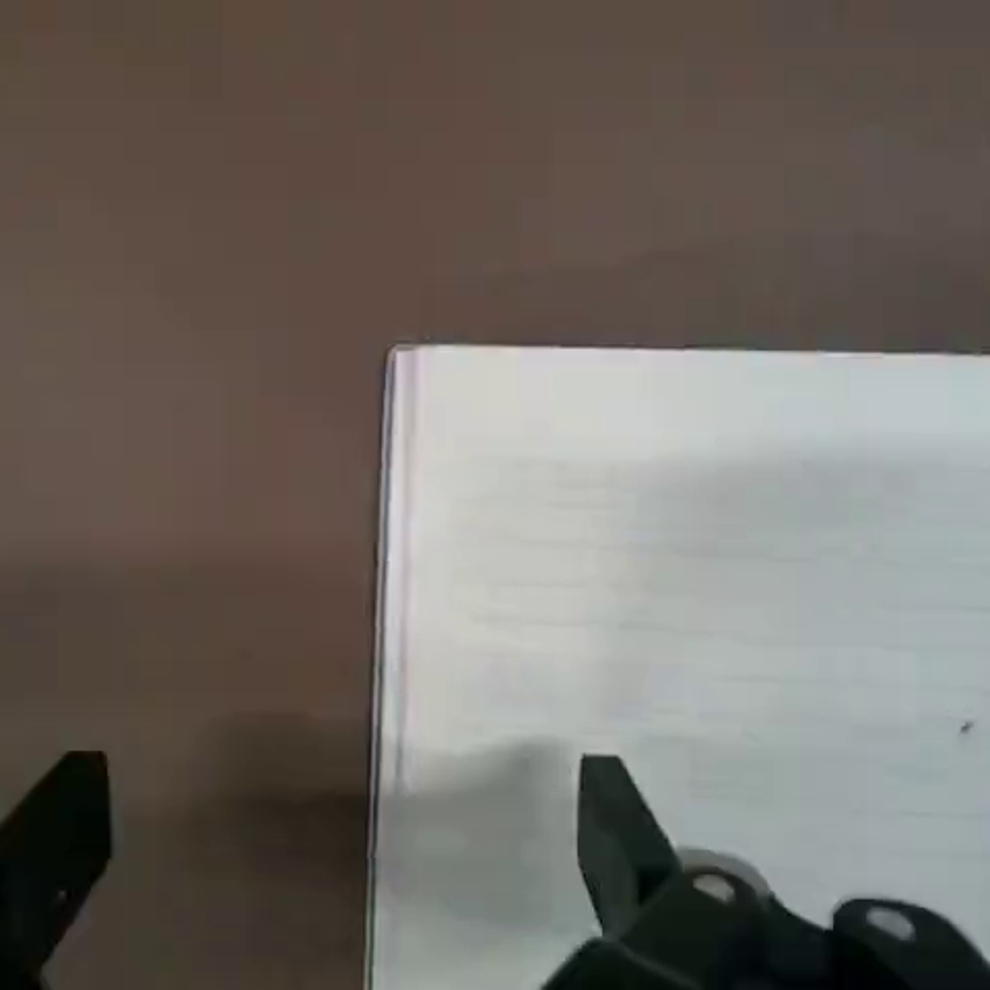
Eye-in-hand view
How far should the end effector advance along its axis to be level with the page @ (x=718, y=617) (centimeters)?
1.7 centimetres
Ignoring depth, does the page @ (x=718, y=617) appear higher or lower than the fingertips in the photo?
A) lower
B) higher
B
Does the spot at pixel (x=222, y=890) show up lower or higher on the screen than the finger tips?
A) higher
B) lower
B
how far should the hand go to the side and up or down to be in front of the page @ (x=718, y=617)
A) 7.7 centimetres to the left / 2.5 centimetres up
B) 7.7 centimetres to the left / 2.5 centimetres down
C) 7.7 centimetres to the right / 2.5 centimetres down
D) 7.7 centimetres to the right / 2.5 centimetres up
D
